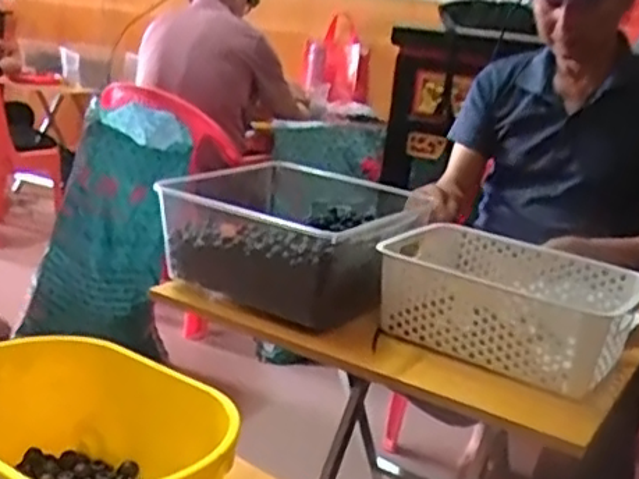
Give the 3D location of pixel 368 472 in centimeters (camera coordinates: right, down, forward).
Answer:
(10.9, 52.3, 176.2)

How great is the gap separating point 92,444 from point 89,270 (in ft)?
3.539

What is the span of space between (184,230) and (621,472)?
3.473ft

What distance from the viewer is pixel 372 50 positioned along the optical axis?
2.808m

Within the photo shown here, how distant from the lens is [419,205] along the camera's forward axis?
1131mm

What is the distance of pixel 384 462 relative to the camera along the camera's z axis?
1.740 metres

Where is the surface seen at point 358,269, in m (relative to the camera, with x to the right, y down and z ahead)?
(0.049, 0.037, 0.976)

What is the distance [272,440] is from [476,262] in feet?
3.294

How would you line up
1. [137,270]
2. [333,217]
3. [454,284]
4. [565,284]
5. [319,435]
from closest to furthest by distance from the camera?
[454,284] < [565,284] < [333,217] < [137,270] < [319,435]

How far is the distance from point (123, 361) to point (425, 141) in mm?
1406

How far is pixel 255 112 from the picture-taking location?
6.930ft

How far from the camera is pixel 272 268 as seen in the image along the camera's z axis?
0.987 metres

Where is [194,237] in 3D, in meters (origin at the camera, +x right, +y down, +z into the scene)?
(-0.164, -0.003, 1.036)

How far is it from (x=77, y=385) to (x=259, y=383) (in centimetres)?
132.0

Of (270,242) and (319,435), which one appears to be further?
(319,435)

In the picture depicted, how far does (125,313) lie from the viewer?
1734mm

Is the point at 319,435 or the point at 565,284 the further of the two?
the point at 319,435

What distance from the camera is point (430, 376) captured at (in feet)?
3.094

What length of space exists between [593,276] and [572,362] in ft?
0.546

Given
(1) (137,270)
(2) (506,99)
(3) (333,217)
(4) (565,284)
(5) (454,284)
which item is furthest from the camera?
(1) (137,270)

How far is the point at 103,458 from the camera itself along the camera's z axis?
2.128 feet

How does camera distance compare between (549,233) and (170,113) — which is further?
(170,113)

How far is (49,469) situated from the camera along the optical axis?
0.622 metres
